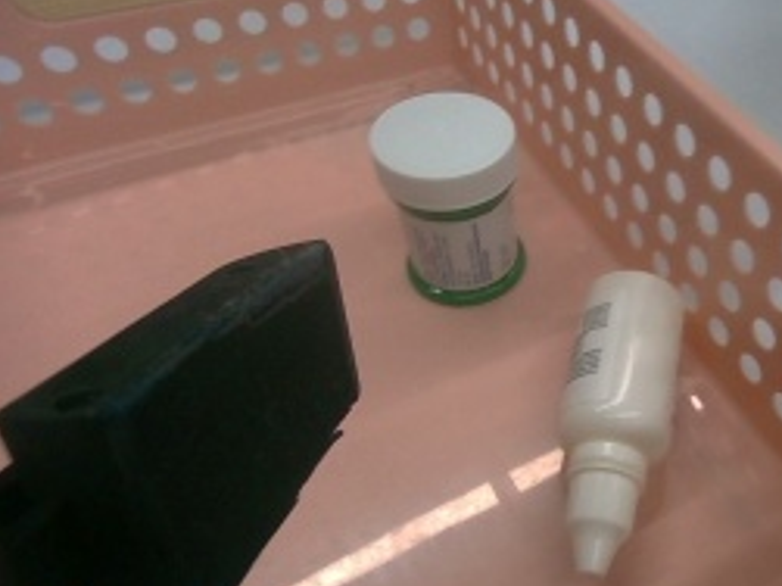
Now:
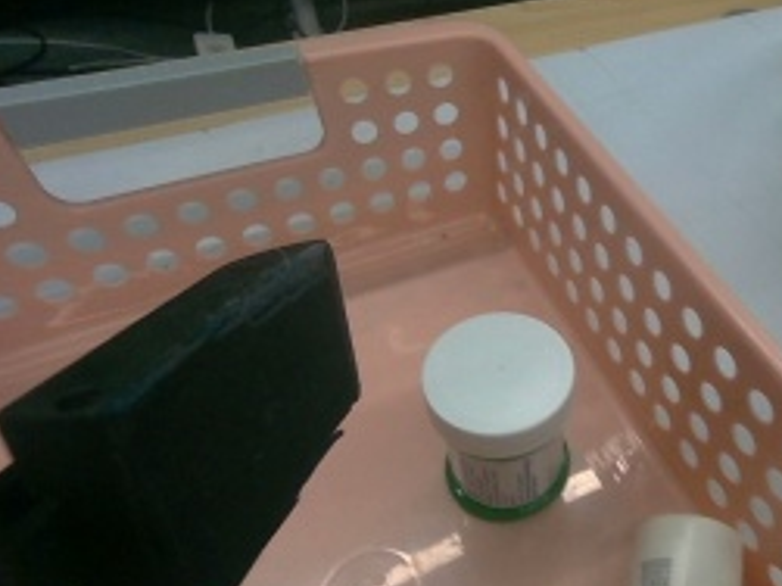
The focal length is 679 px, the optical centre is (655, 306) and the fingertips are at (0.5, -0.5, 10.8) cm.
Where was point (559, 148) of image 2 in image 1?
out of view
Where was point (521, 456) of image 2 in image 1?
[470, 215]
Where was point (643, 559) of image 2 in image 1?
[586, 309]
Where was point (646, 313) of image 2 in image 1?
[608, 116]
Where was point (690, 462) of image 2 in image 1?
[639, 246]
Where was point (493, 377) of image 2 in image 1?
[440, 135]
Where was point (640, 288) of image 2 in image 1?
[603, 91]
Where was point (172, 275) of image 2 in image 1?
[145, 109]
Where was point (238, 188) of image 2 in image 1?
[203, 17]
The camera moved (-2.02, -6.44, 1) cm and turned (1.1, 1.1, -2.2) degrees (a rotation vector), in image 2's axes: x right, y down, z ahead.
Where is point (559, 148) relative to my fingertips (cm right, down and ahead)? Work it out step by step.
Same point in image 1: out of view, so can't triangulate
Depth by eye ≈ 21.7 cm
Right of the camera = (x - centre x) × depth / focal length = (559 - 655) × 21.7 / 679 = -3.1 cm
Down from the camera = (y - centre y) × depth / focal length = (148 - 306) × 21.7 / 679 = -5.0 cm
Offset = (right, down, depth) - fingertips = (-3.1, -5.0, 21.7) - (0.5, -0.5, 10.8) = (-3.6, -4.5, 10.9) cm
If I closed now, would that point be between the fingertips? no
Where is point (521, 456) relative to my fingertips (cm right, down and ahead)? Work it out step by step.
Same point in image 1: (470, 215)
Lens distortion: small
Without the rotation = (470, 215) rotated by (-1.1, -1.1, 2.2) degrees = (460, 220)
Parallax in y = 220 - 456 = -236 px
Pixels from centre = 220 - 306 = -86 px
Depth = (focal length × move down - pixels from centre × move ahead) / parallax = (679 × (-6.44) - (-86) × 1) / (-236) = (-4372.76 - (-86)) / (-236) = -4286.76 / (-236) = 18.2 cm
Right of the camera = (x - centre x) × depth / focal length = (521 - 655) × 18.2 / 679 = -3.6 cm
Down from the camera = (y - centre y) × depth / focal length = (456 - 306) × 18.2 / 679 = 4.0 cm
Offset = (right, down, depth) - fingertips = (-3.6, 4.0, 18.2) - (0.5, -0.5, 10.8) = (-4.1, 4.5, 7.4) cm
If I closed now, would that point be between the fingertips? no
